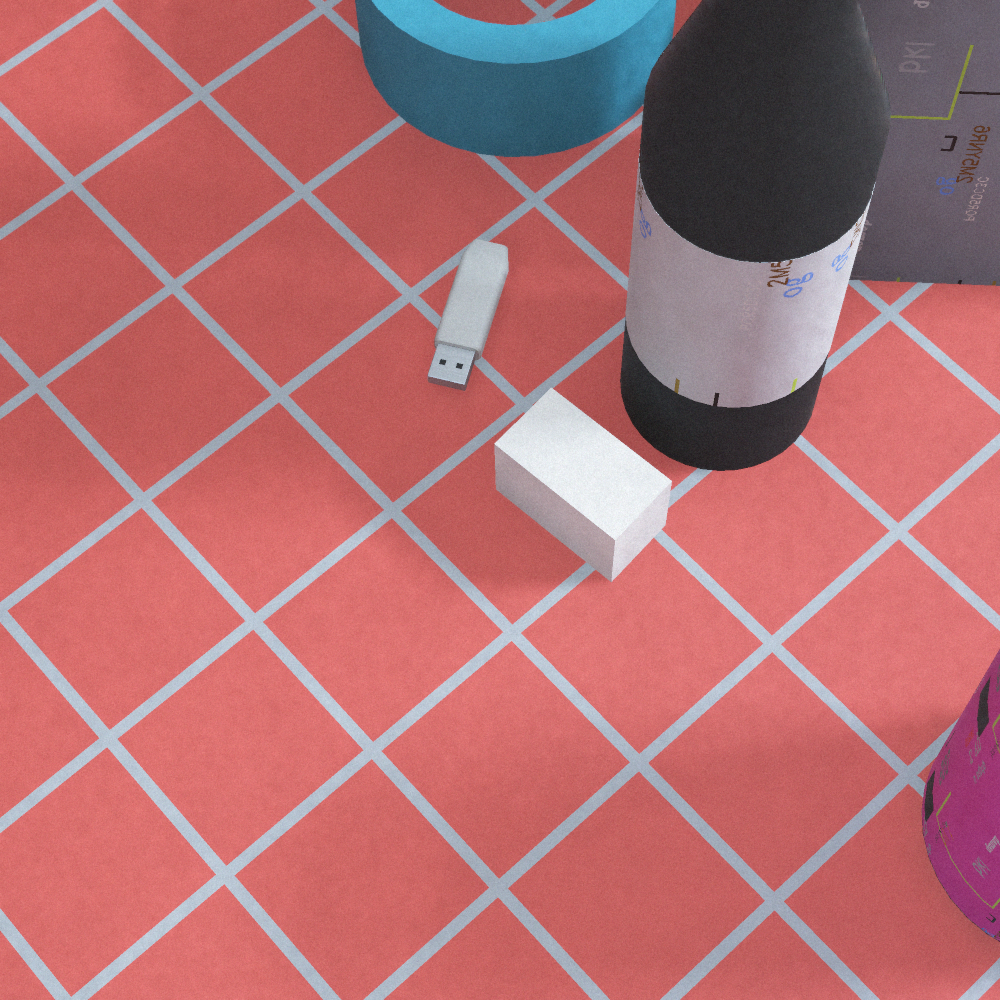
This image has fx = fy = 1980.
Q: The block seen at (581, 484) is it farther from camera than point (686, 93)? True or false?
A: true
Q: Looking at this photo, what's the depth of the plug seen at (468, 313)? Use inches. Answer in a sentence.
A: The camera is separated from the plug seen at (468, 313) by 24.0 in.
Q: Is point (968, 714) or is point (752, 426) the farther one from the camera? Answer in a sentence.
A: Of point (968, 714) and point (752, 426), the one farther from the camera is point (752, 426).
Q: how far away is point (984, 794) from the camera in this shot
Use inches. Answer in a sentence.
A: The estimated depth of point (984, 794) from the camera is 18.7 in.
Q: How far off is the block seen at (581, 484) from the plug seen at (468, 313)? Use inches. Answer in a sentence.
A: In the real scene, the plug seen at (468, 313) and the block seen at (581, 484) are separated by 3.1 in, point to point.
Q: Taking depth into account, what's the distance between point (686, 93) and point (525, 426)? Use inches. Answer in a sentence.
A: A string stretched from point (686, 93) to point (525, 426) would measure 5.3 in.
